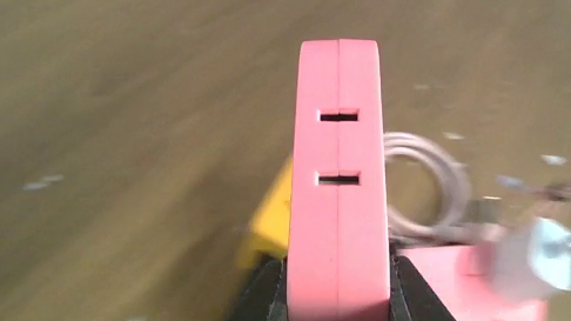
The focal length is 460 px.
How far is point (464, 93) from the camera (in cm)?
48.0
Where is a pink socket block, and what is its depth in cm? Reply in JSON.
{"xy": [336, 261], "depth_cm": 7.4}
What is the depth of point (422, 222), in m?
0.372
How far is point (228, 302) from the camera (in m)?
0.295
